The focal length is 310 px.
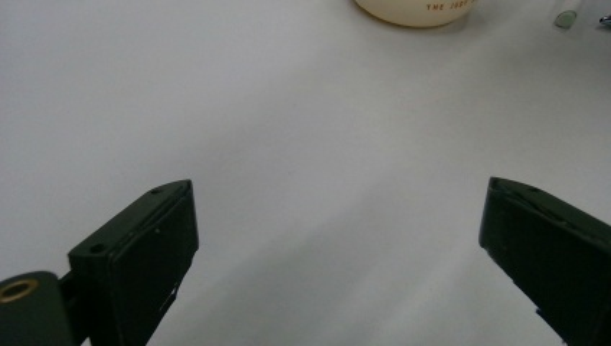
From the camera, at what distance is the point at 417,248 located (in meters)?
0.140

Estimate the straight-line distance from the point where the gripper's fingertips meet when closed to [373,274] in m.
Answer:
0.045

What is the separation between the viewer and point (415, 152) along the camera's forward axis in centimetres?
16.9

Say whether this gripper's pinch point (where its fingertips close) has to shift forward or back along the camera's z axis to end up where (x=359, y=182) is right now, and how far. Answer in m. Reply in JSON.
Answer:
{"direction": "forward", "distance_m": 0.044}

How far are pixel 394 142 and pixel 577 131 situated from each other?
111 mm

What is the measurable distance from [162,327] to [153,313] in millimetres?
62

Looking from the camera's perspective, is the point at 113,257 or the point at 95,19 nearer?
the point at 113,257

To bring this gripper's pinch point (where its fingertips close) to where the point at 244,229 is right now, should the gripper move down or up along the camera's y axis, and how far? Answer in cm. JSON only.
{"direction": "down", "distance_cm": 1.8}

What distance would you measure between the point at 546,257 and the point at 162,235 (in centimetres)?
8.8

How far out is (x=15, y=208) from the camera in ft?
0.470

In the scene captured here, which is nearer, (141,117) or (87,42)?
(141,117)

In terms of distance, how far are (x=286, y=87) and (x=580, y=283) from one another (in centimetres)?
16.5

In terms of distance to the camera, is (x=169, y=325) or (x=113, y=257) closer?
(x=113, y=257)

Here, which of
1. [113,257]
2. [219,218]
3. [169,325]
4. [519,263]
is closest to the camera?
[113,257]

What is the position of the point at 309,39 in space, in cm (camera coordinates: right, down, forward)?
(0.2, -9.4, 22.1)

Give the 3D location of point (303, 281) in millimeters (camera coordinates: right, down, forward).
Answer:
(-1, 45, 130)

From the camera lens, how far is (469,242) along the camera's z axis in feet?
0.467

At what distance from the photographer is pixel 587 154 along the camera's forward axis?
0.172 metres

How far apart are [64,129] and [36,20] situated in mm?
115

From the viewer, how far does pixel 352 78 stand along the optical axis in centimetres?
20.0

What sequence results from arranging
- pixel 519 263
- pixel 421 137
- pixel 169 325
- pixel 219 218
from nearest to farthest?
pixel 519 263
pixel 169 325
pixel 219 218
pixel 421 137

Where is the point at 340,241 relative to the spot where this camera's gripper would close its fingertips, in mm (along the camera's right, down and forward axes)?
(6, 23, 27)

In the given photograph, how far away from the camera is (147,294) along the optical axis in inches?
2.61

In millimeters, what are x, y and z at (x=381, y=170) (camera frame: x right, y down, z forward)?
(39, -1, 162)

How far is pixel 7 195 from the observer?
0.481 ft

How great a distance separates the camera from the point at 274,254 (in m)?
0.136

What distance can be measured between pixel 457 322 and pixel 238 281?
90 millimetres
